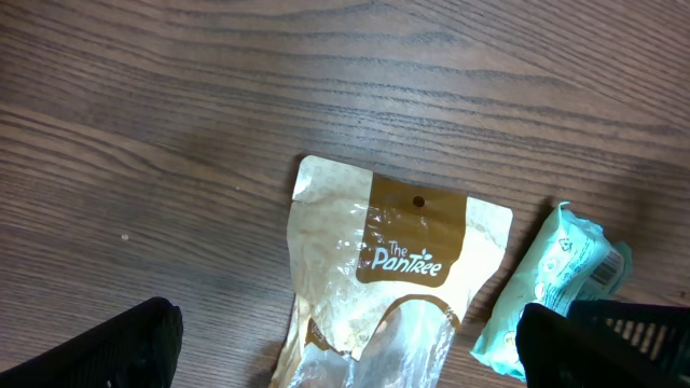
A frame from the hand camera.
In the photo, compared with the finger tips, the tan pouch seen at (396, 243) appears higher.
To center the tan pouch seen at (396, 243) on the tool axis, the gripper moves 0.03 m to the right and 0.04 m down.
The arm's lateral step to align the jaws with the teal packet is 0.16 m to the right.
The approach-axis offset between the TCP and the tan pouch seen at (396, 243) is 0.10 m.
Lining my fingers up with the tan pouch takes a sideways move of 0.03 m to the right.
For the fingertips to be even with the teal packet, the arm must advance 0.12 m.
